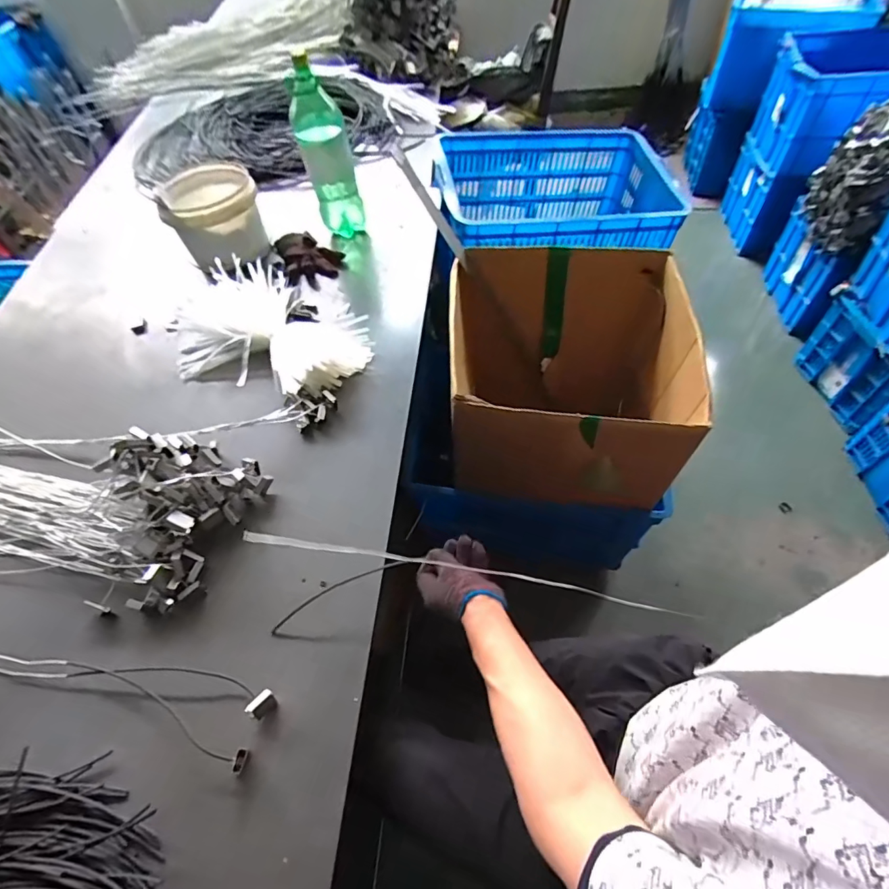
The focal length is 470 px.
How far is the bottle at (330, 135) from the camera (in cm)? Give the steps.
Edges: (299, 53), (346, 240)
Physical span ~ 42.3 cm
Span in pixels = sqrt((346 - 299)**2 + (240 - 53)**2) = 193 px
Distance from the camera = focal length * physical span / span in pixels = 470 * 42.3 / 193 = 103.0 cm
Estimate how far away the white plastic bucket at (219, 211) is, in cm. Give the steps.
Edges: (202, 165), (227, 268)
Physical span ~ 25.0 cm
Span in pixels = sqrt((227 - 202)**2 + (268 - 165)**2) = 106 px
Distance from the camera = focal length * physical span / span in pixels = 470 * 25.0 / 106 = 110.8 cm
